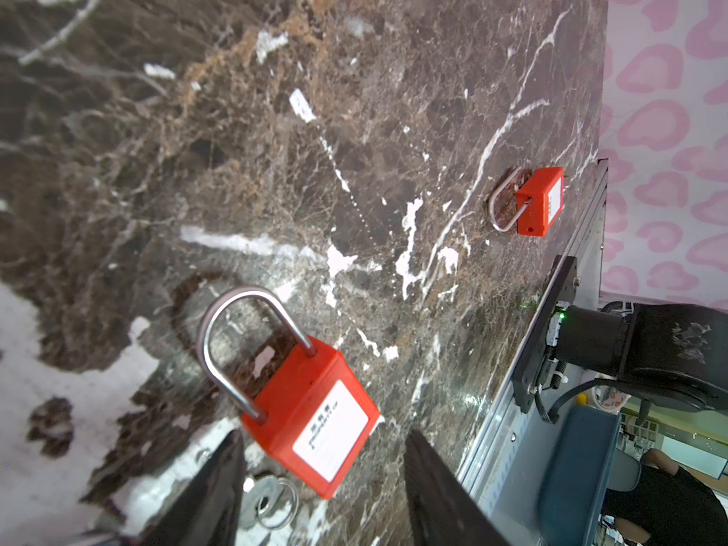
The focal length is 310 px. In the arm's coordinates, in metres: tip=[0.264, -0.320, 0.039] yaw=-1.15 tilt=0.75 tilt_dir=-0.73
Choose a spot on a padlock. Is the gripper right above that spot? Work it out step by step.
Padlock: pixel (311, 416)
Spot straight below the gripper: (297, 429)
Error right in the image ≈ 0.005 m
Error up in the image ≈ 0.002 m
Image right, in the arm's axes = (cos(yaw), sin(yaw)) = (cos(-1.15), sin(-1.15)) = (0.408, -0.913)
Image up, in the arm's axes = (-sin(yaw), cos(yaw)) = (0.913, 0.408)
Move = error right × image right + error up × image up = 0.005 × (0.408, -0.913) + 0.002 × (0.913, 0.408) = (0.004, -0.004) m
Goal = tip + move = (0.264, -0.320) + (0.004, -0.004) = (0.268, -0.324) m
Distance to move = √(0.004² + (-0.004)²) = 0.006 m
Lined up (within 0.02 m)? 0.006 < 0.02, so yes
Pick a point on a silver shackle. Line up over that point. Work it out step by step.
Silver shackle: pixel (241, 292)
Spot straight below the gripper: (297, 429)
Error right in the image ≈ -0.012 m
Error up in the image ≈ 0.044 m
Image right, in the arm's axes = (cos(yaw), sin(yaw)) = (cos(-1.15), sin(-1.15)) = (0.408, -0.913)
Image up, in the arm's axes = (-sin(yaw), cos(yaw)) = (0.913, 0.408)
Move = error right × image right + error up × image up = -0.012 × (0.408, -0.913) + 0.044 × (0.913, 0.408) = (0.035, 0.029) m
Goal = tip + move = (0.264, -0.320) + (0.035, 0.029) = (0.299, -0.291) m
Distance to move = √(0.035² + 0.029²) = 0.045 m
Lined up before the move (within 0.02 m)? 0.045 ≥ 0.02, so no
